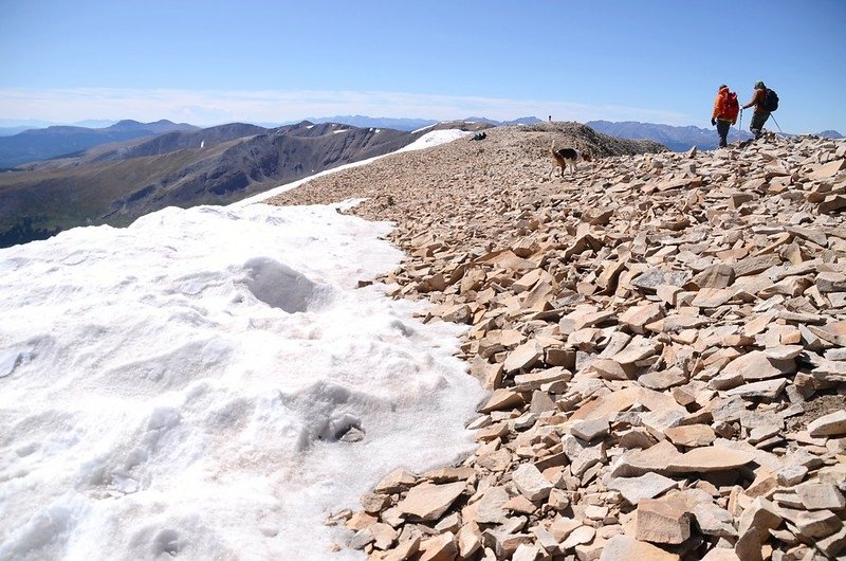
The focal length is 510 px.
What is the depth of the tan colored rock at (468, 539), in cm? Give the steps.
Endpoints: (468, 523), (471, 557)
Actual size ≈ 26.5 cm
Size in the image = √((471 - 468)² + (557 - 523)²) = 34 px
Depth = focal length × actual size / size in the image = 510 × 26.5 / 34 = 397.5 cm
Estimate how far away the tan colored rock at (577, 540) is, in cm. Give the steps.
Endpoints: (559, 544), (595, 532)
Actual size ≈ 26.9 cm
Size in the image = √((595 - 559)² + (544 - 532)²) = 38 px
Depth = focal length × actual size / size in the image = 510 × 26.9 / 38 = 361.0 cm
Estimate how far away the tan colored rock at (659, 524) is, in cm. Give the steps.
Endpoints: (635, 523), (690, 523)
Actual size ≈ 35.4 cm
Size in the image = 690 - 635 = 55 px
Depth = focal length × actual size / size in the image = 510 × 35.4 / 55 = 328.3 cm
